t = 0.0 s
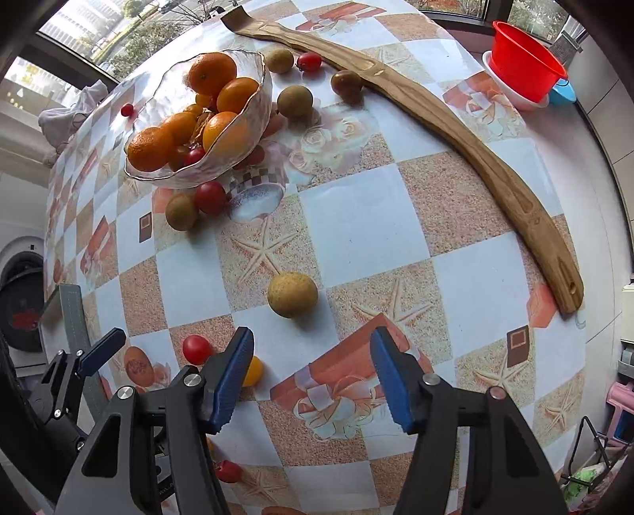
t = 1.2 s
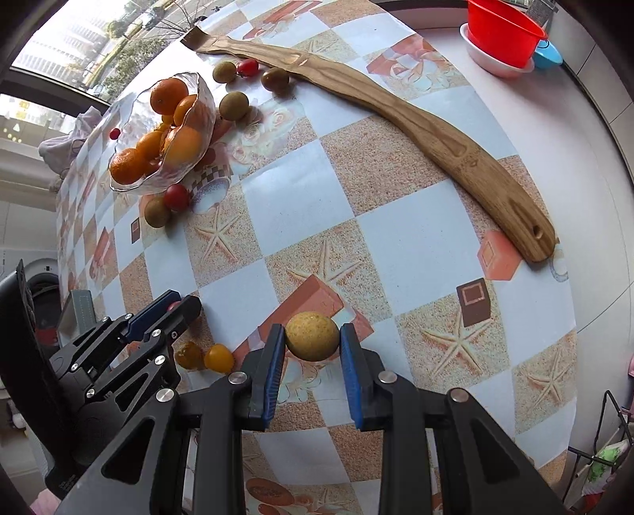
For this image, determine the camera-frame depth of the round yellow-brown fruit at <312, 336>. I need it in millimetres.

105 mm

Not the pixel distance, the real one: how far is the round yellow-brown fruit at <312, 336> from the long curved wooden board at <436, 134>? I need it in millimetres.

136 mm

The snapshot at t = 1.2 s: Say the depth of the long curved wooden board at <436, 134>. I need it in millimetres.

117 mm

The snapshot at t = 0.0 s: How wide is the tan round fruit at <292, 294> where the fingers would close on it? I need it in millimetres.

28 mm

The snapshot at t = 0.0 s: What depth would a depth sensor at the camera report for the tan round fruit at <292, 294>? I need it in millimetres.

126 mm

